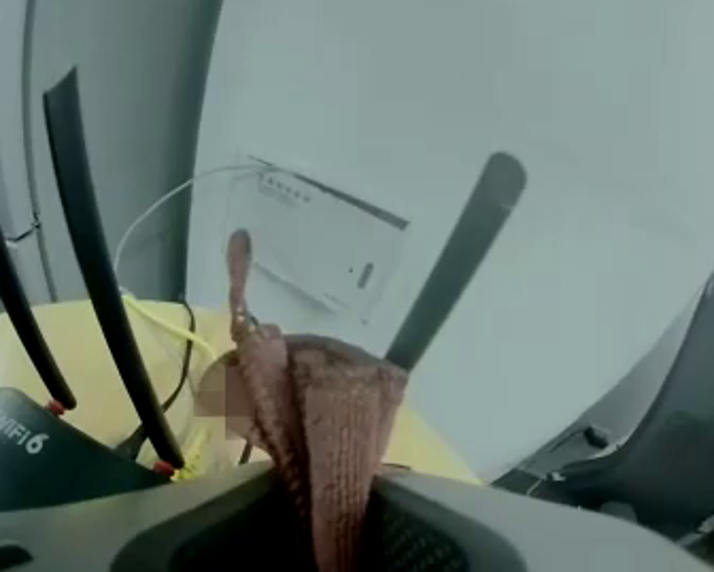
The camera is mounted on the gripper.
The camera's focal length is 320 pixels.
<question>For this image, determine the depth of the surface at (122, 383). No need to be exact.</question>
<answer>21cm</answer>
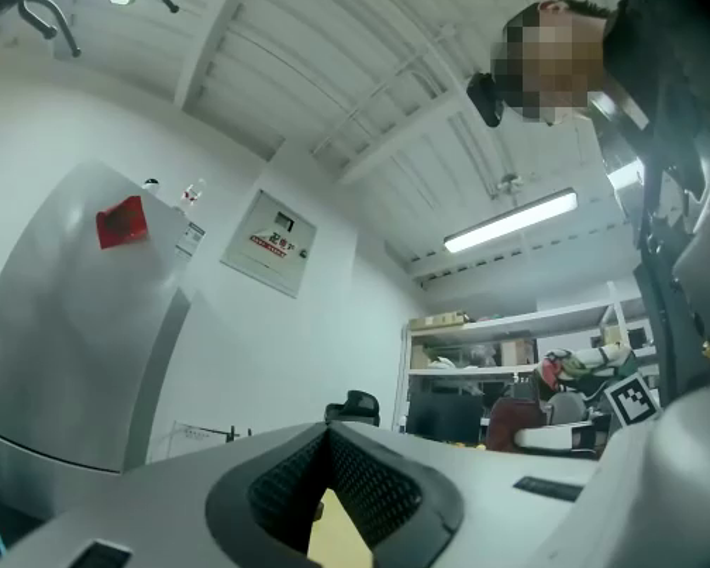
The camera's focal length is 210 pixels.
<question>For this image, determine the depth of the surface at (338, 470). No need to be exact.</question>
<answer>8cm</answer>
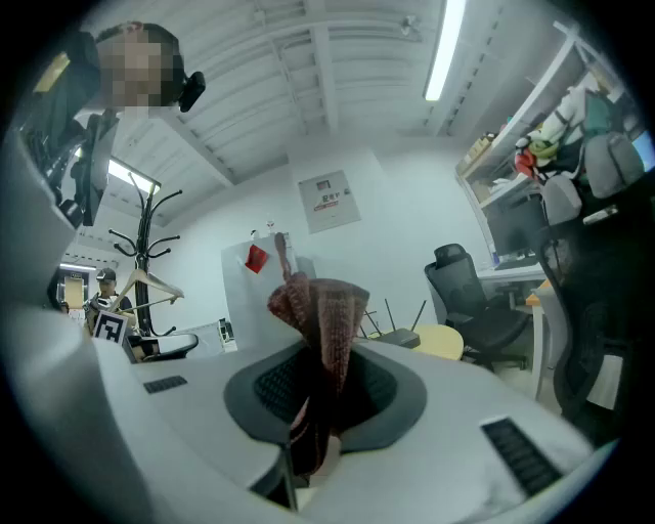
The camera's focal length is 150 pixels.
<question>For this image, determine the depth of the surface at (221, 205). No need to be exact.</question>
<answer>180cm</answer>
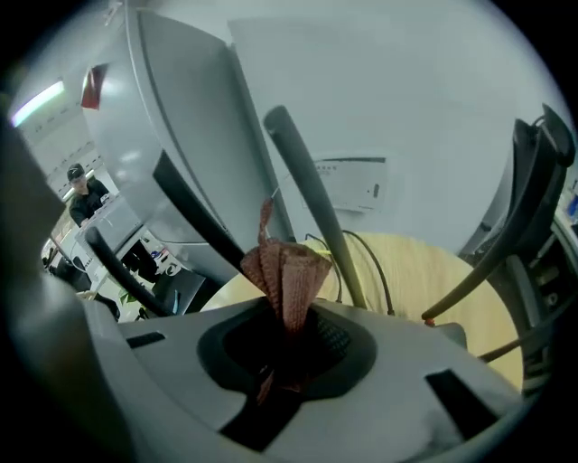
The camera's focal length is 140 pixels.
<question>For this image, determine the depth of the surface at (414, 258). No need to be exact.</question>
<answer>19cm</answer>
